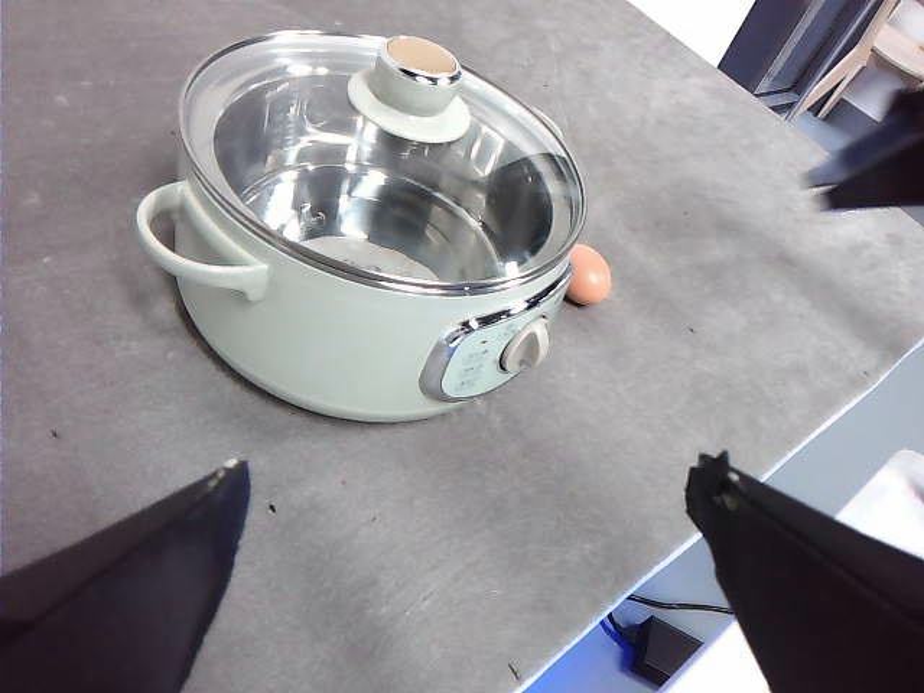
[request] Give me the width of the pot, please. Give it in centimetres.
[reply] 22.1 cm.
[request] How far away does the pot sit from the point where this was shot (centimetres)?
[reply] 32.5 cm.
